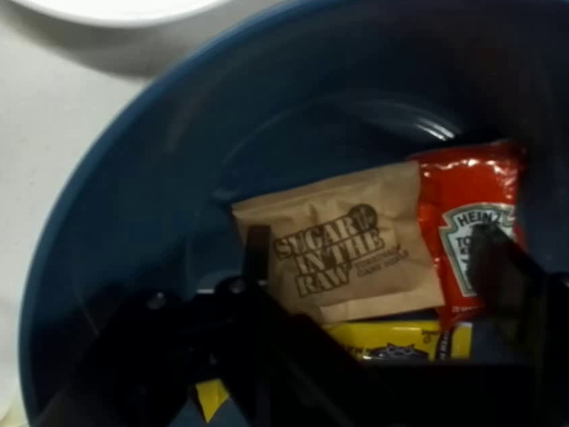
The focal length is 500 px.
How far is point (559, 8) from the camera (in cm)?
8.9
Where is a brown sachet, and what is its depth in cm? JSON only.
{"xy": [351, 265], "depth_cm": 15.4}
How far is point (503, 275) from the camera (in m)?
0.143
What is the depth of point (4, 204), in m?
0.163
